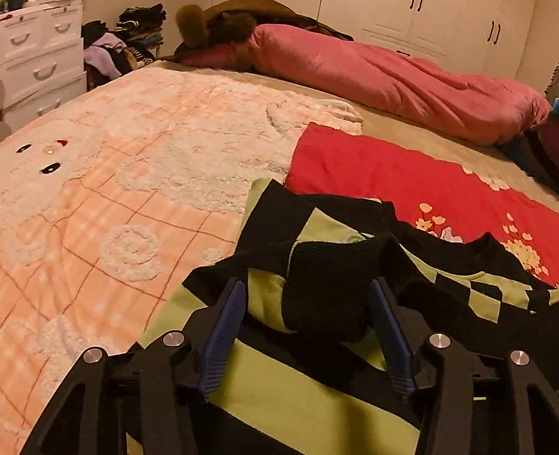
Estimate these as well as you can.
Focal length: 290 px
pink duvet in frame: Yes.
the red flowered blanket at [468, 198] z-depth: 36.5 cm.
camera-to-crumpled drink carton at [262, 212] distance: Not in the image.
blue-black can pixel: Not found.
